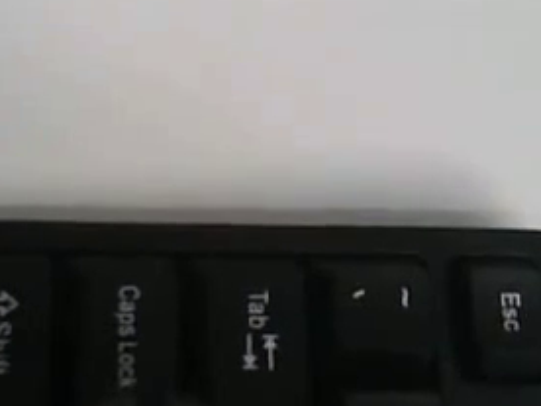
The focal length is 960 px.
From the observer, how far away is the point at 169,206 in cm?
16.9

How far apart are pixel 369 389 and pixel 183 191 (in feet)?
0.162

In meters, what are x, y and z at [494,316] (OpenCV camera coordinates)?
(0.033, 0.017, 0.151)

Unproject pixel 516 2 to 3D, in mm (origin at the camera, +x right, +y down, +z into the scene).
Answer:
(47, -38, 199)

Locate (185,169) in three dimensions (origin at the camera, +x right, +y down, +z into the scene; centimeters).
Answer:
(-1.5, -0.6, 17.2)

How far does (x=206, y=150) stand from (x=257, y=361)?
0.154ft

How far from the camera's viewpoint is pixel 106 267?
14.4 centimetres

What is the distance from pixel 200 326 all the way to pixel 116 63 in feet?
0.191

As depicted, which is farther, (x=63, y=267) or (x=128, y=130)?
(x=128, y=130)

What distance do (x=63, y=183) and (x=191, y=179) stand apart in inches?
0.89

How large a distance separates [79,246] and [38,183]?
24 millimetres

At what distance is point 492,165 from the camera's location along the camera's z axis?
0.184 m

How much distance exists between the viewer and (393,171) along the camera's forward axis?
0.590 ft

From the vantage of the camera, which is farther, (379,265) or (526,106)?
(526,106)

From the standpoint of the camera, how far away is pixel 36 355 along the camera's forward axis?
0.137m

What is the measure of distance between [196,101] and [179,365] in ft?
0.185

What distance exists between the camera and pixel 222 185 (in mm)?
172

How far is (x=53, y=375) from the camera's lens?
0.137 m

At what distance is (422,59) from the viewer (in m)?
0.190

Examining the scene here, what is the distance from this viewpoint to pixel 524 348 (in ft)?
0.494

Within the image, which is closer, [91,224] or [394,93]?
[91,224]
